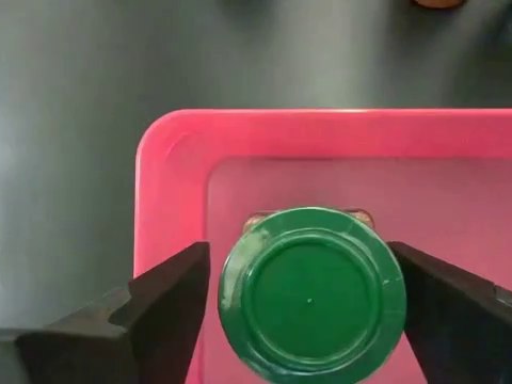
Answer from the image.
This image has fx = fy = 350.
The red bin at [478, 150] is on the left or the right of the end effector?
Right.
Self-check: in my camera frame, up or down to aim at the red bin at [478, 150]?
Up.
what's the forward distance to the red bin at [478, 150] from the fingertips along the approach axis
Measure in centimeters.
7.2 centimetres.
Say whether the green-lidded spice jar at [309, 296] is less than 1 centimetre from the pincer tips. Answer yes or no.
No.
